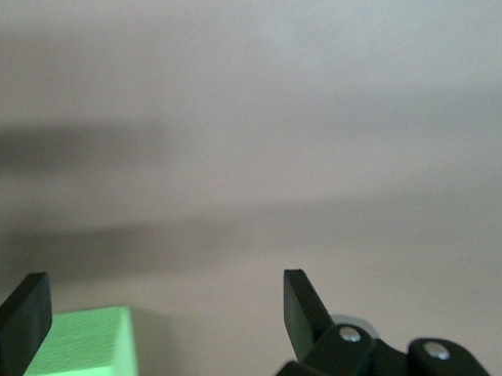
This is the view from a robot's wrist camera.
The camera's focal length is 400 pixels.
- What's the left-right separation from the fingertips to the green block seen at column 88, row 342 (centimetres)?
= 5.3 left
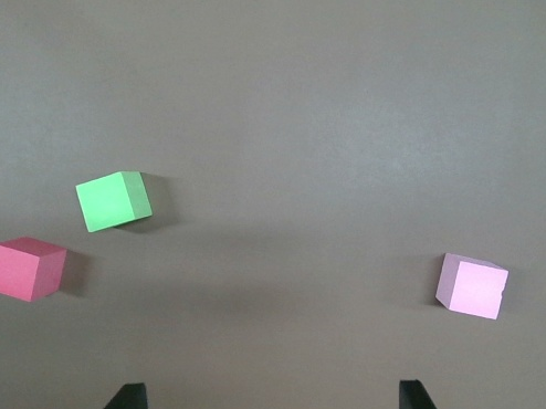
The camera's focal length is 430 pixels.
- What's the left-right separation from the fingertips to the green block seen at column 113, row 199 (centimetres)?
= 21.2 left
